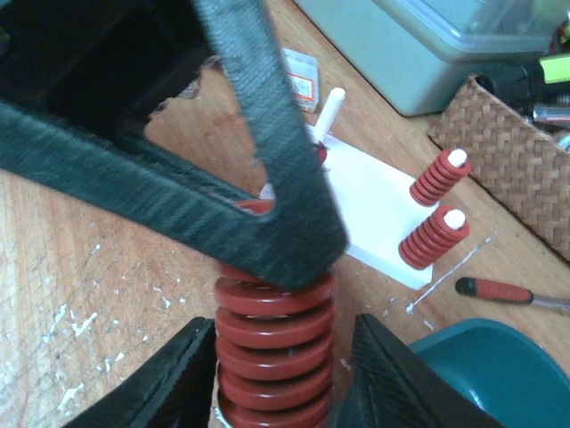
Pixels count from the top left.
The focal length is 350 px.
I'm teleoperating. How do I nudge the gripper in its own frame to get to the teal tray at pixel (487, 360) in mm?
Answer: 133 mm to the right, 117 mm down, 90 mm forward.
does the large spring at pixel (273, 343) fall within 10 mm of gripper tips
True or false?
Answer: False.
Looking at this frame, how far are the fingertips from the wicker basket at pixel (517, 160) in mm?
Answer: 378 mm.
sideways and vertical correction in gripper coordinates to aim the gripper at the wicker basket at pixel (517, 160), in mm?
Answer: 245 mm to the right, 43 mm down.
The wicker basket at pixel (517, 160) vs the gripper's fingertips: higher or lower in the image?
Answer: Higher.
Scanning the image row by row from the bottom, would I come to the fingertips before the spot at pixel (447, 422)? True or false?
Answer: False.
